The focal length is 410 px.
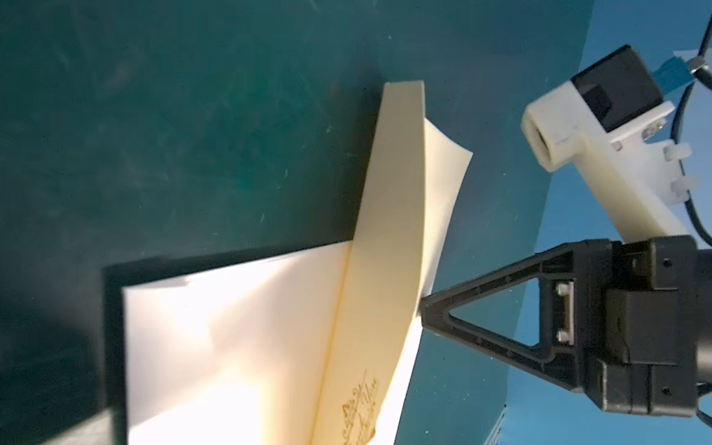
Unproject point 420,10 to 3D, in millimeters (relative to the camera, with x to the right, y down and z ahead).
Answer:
(23, -76, 175)

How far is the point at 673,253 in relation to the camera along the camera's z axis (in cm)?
18.3

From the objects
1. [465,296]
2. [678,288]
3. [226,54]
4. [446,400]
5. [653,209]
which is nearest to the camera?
[226,54]

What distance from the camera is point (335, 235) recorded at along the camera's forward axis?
15.5 cm

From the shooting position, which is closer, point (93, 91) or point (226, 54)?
point (93, 91)

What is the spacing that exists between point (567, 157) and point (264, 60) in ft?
0.53

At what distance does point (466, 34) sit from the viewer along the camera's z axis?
0.720 feet

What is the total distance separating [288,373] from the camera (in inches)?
5.66

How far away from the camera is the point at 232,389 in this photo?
119 mm

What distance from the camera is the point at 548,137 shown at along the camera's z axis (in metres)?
0.21

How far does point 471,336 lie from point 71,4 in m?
0.22

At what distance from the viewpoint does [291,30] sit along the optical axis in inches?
4.60

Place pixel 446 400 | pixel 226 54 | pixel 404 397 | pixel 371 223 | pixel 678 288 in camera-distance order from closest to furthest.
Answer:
pixel 226 54
pixel 371 223
pixel 678 288
pixel 404 397
pixel 446 400

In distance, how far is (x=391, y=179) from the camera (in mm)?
155

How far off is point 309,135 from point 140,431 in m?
0.09

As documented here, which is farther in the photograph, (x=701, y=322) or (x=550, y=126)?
(x=550, y=126)

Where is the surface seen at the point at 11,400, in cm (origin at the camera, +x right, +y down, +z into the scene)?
(-6.7, 3.2, 6.7)

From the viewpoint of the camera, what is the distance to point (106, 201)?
0.08m

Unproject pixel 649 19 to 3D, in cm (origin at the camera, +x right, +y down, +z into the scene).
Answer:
(27.7, -18.0, 47.8)

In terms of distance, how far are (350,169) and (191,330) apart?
0.08 m

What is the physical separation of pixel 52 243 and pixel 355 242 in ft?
0.35

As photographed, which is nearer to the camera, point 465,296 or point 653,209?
point 653,209

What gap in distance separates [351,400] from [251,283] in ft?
0.22
